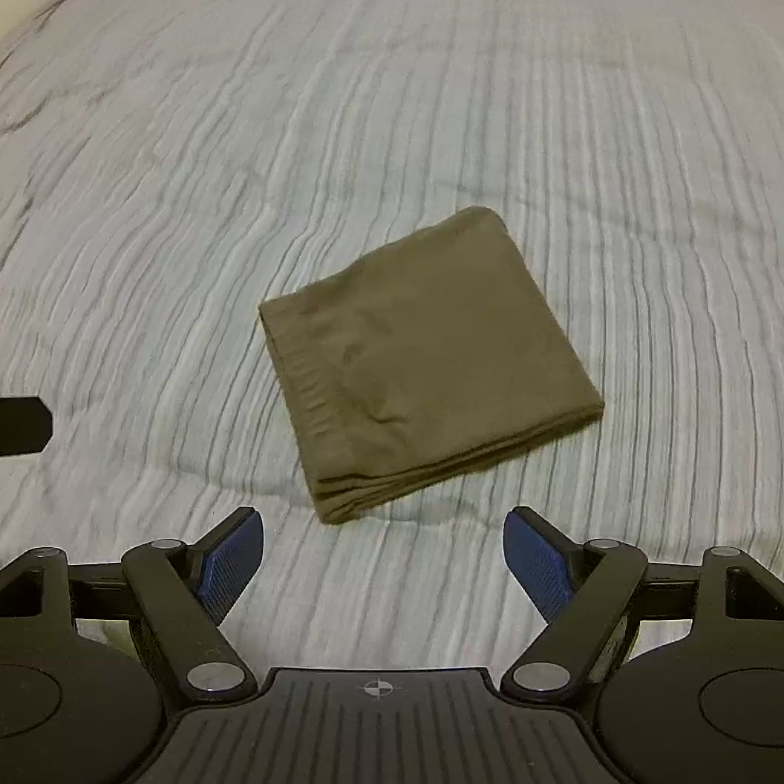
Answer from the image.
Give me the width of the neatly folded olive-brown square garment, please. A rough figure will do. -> Approximately 205 millimetres
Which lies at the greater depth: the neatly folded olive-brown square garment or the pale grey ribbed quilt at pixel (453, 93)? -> The pale grey ribbed quilt
